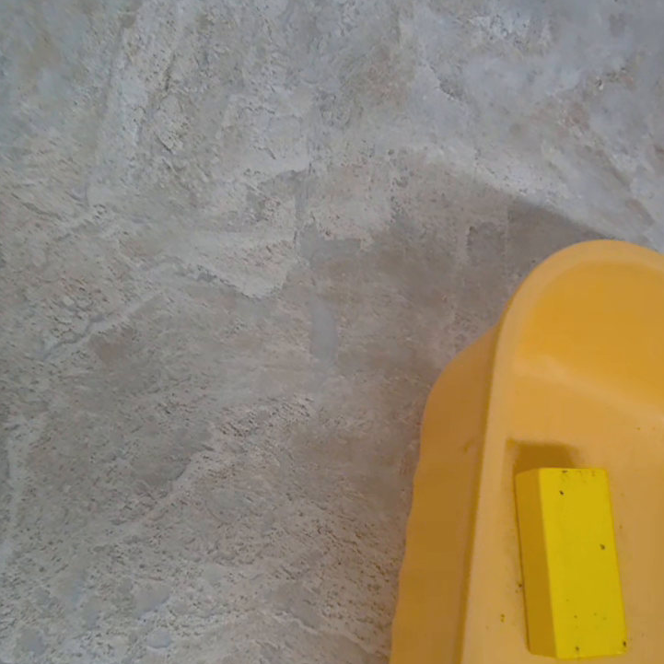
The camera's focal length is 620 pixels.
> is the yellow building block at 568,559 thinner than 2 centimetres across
nope
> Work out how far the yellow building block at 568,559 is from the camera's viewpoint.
8.2 inches
